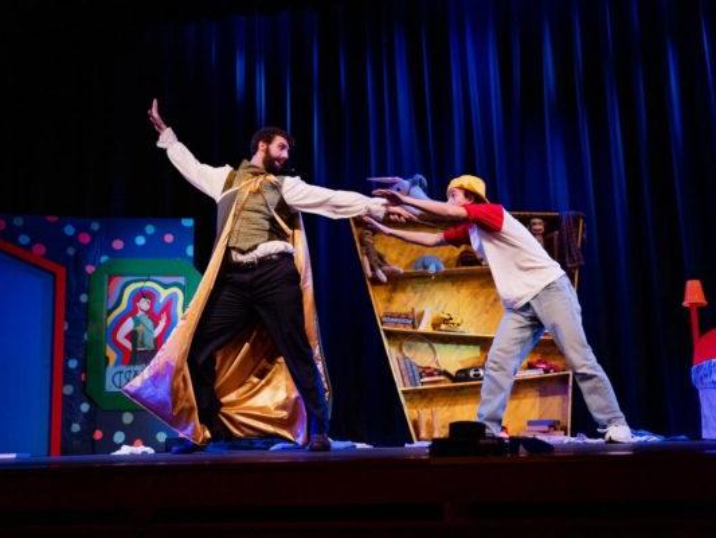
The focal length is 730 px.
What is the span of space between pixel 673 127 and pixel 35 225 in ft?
13.5

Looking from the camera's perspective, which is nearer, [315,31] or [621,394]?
[621,394]

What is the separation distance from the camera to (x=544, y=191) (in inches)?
193

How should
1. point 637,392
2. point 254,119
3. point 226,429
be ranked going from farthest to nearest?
point 254,119
point 637,392
point 226,429

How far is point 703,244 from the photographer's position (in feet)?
15.1

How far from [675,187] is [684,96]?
0.65 meters

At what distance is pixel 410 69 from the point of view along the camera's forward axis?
17.2ft

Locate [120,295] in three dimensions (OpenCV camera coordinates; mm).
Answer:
(-1506, 166, 4623)

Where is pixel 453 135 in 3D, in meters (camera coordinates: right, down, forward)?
(0.65, -0.92, 5.05)

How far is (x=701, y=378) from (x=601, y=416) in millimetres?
1041

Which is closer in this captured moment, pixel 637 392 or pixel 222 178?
pixel 222 178

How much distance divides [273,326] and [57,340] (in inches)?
71.0

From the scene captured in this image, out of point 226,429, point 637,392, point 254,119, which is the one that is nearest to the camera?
point 226,429

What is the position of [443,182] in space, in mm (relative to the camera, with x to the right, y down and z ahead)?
(582, -587, 4984)

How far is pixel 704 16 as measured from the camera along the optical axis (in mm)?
4892

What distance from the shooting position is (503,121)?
16.5 ft

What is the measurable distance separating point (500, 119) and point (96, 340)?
9.89ft

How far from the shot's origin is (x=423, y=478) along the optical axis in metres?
1.78

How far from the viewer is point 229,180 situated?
12.2 feet

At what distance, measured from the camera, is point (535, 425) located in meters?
4.21

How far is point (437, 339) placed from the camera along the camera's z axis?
461 cm

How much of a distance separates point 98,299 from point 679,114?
3.90 m

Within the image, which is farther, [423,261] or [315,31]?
[315,31]
